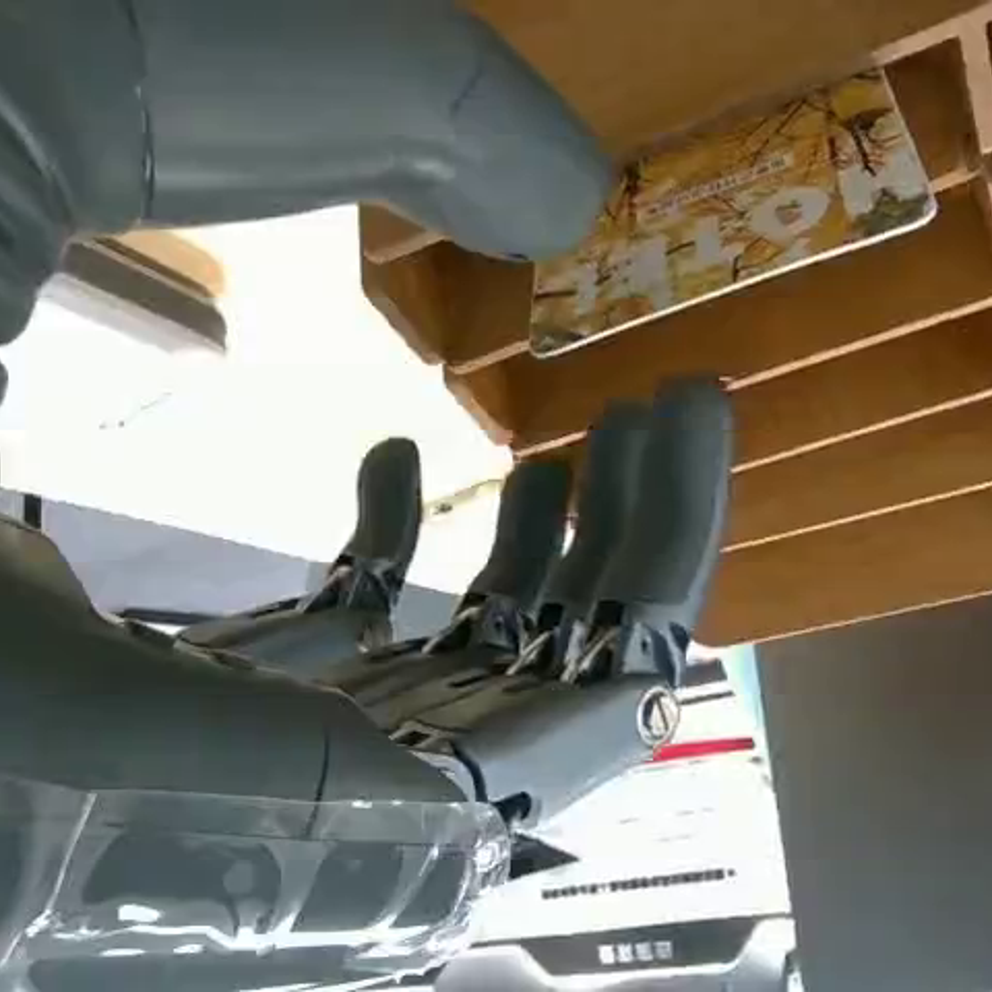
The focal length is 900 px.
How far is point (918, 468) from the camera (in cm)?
19.9
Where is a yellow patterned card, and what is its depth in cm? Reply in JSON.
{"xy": [788, 187], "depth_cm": 11.8}
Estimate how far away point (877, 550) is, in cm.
22.4
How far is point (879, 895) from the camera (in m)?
0.281
